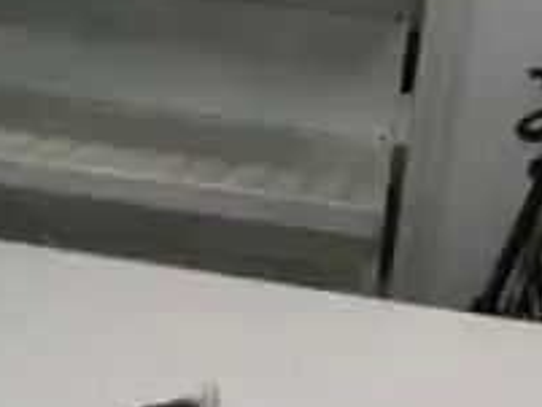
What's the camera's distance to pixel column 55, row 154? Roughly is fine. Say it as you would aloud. One hundred twenty-nine centimetres
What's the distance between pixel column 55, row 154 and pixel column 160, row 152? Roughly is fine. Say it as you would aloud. Fifteen centimetres
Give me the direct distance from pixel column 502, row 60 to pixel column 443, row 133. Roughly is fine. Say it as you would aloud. Sixteen centimetres
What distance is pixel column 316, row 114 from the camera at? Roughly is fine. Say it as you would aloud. One hundred fifty centimetres
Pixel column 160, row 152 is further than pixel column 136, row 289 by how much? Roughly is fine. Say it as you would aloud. Sixty-seven centimetres
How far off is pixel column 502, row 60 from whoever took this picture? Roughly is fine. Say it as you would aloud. One hundred fifty centimetres
